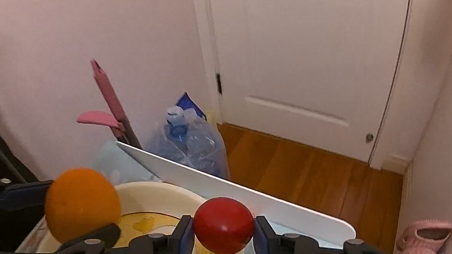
Hey, which is nearer the camera, the smaller orange located at [82, 201] or the small red fruit located at [222, 223]?
small red fruit
Let's figure out how wide the small red fruit located at [222, 223] is. In inches, please. Round it.
1
